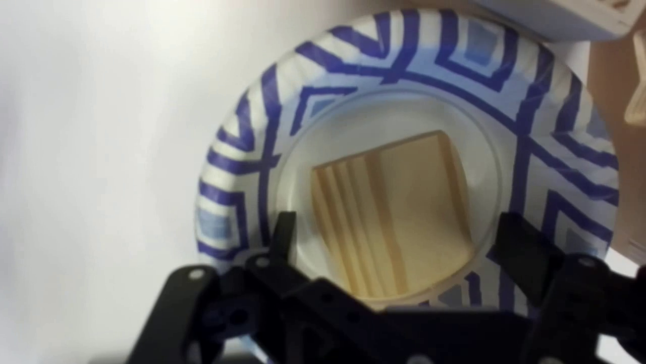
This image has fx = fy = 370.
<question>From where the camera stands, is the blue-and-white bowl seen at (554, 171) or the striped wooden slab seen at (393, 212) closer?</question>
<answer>The blue-and-white bowl is closer to the camera.</answer>
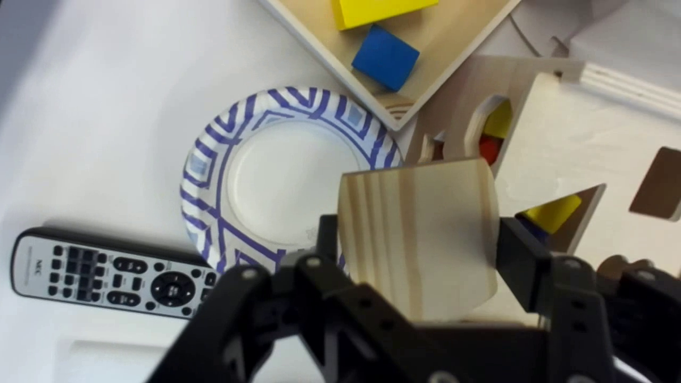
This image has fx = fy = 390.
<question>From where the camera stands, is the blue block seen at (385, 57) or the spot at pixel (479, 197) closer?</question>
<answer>The spot at pixel (479, 197) is closer to the camera.</answer>
